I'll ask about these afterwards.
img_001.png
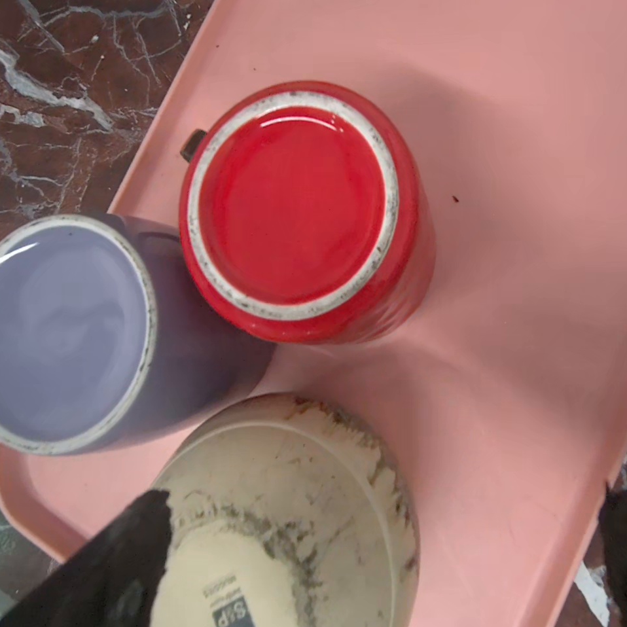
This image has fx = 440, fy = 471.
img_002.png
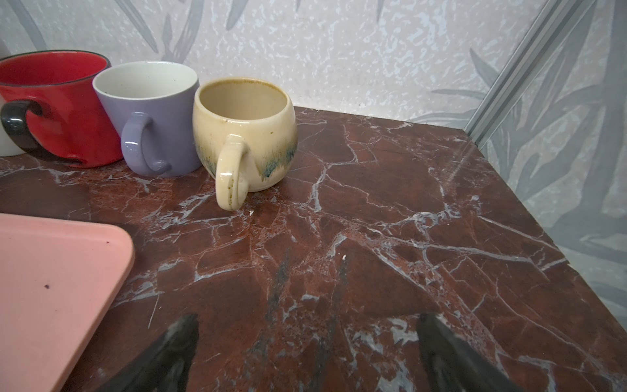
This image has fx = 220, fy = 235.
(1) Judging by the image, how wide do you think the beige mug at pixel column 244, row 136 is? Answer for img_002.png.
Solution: 94 mm.
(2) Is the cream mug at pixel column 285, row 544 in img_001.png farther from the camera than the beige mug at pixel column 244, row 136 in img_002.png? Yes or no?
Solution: No.
